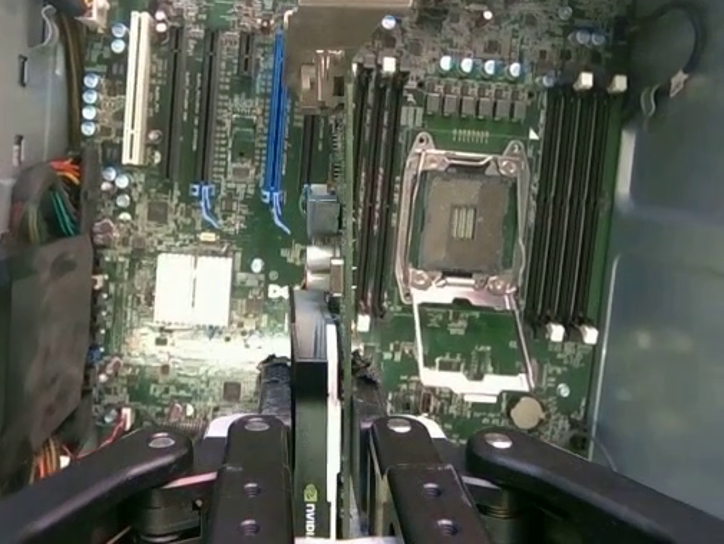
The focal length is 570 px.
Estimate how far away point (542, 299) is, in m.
0.341
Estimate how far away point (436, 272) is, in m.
0.338
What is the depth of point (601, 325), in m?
0.339
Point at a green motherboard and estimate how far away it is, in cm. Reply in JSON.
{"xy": [498, 63], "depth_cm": 33.2}
